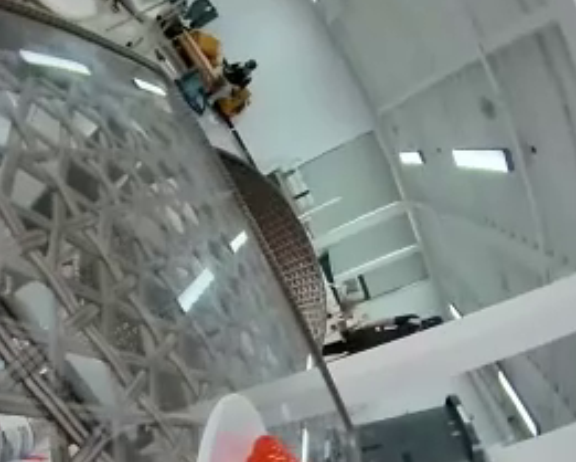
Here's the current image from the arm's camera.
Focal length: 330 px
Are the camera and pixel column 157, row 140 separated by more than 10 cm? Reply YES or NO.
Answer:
YES.
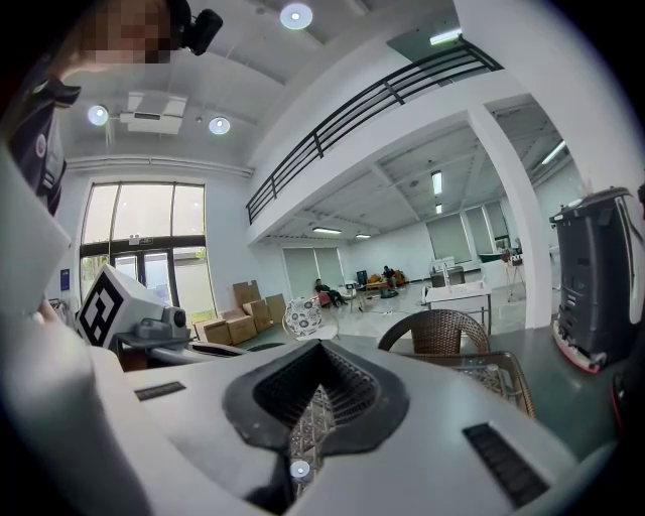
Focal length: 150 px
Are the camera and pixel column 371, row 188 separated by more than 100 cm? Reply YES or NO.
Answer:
YES.
